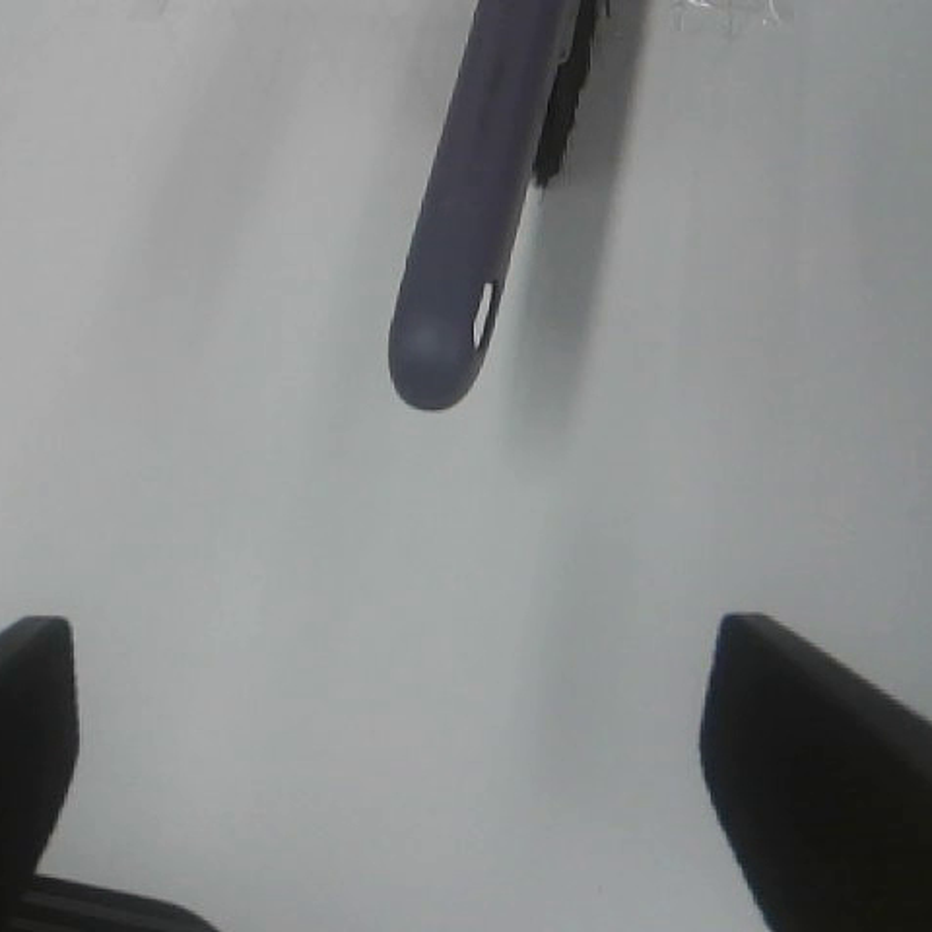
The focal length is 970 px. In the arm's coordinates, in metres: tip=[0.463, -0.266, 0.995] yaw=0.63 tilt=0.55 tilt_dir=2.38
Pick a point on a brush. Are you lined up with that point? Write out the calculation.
Brush: at (476, 195)
Going straight down, the gripper lands at: (447, 631)
Error right in the picture ~ 0.013 m
Error up in the picture ~ 0.124 m
Picture right, in the arm's axes = (cos(yaw), sin(yaw)) = (cos(0.63), sin(0.63)) = (0.808, 0.589)
Picture up, in the arm's axes = (-sin(yaw), cos(yaw)) = (-0.589, 0.808)
Move = error right * picture right + error up * picture up = 0.013 * (0.808, 0.589) + 0.124 * (-0.589, 0.808) = (-0.063, 0.108) m
New position = tip + move = (0.463, -0.266) + (-0.063, 0.108) = (0.400, -0.158) m
Length of the move = sqrt((-0.063)**2 + 0.108**2) = 0.125 m
Lined up (within 0.02 m)? 0.125 >= 0.02, so no
